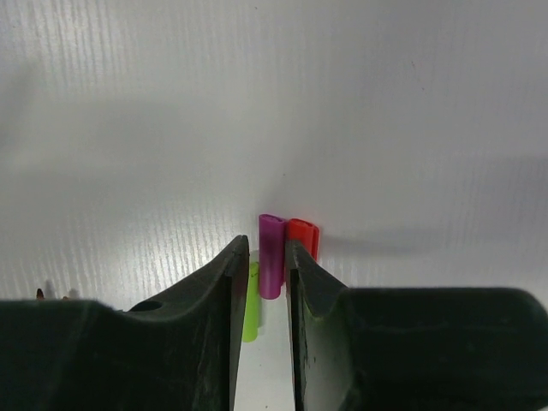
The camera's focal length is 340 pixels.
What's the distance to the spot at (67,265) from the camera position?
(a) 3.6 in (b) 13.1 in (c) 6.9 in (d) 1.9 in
c

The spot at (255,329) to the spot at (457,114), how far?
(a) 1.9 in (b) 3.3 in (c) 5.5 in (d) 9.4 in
c

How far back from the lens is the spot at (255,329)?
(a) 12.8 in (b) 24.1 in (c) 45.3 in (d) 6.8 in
d

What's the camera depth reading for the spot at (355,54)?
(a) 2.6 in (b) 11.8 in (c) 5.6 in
c

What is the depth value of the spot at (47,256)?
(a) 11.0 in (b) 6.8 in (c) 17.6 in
b

